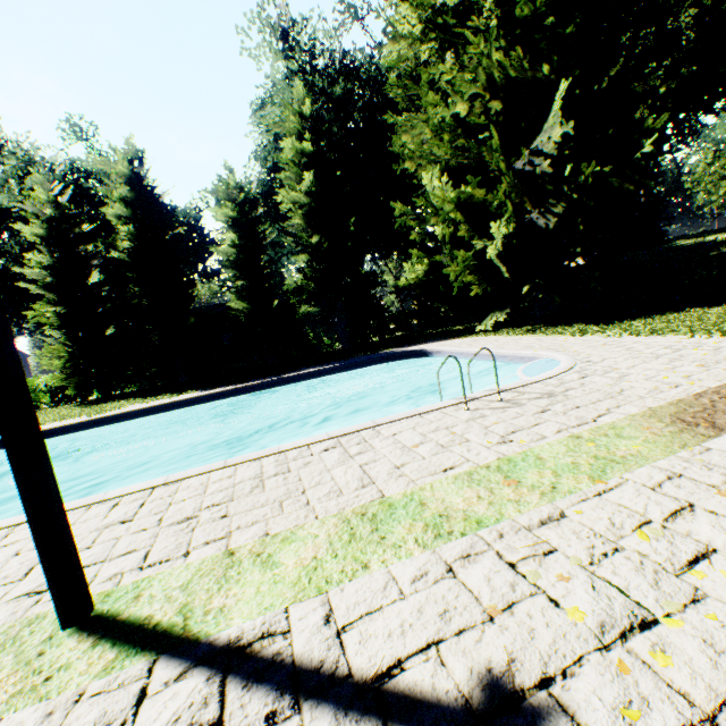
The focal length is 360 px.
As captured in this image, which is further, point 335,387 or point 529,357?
point 335,387

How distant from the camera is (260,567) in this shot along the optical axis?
300 centimetres

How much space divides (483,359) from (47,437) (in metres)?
16.0

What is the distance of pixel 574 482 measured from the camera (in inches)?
134

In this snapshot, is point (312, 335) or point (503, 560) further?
point (312, 335)

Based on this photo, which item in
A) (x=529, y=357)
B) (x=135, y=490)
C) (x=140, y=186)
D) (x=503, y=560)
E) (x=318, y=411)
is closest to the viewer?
(x=503, y=560)

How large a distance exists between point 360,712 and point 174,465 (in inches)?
594

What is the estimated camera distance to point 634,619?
1.96m

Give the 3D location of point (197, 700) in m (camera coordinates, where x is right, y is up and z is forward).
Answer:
(-0.89, -1.82, 1.96)

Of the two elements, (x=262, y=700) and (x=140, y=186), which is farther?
(x=140, y=186)

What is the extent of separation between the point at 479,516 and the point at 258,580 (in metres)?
1.89

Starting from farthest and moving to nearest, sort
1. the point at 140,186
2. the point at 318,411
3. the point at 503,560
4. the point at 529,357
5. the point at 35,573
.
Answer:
1. the point at 140,186
2. the point at 318,411
3. the point at 529,357
4. the point at 35,573
5. the point at 503,560

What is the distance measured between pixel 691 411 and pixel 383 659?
4.78 metres

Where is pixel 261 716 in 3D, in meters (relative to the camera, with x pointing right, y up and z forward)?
(-0.51, -1.77, 1.82)

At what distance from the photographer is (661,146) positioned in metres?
14.1

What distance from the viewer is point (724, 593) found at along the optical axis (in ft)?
6.59

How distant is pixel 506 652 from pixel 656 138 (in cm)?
1701

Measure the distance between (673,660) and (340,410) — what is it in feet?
49.0

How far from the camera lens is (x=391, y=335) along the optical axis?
29.1 meters

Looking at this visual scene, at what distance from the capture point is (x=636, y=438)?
159 inches

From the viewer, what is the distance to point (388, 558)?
9.25 ft

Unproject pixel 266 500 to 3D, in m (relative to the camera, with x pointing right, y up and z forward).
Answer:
(-1.12, -1.59, 4.19)

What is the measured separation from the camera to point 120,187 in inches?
766
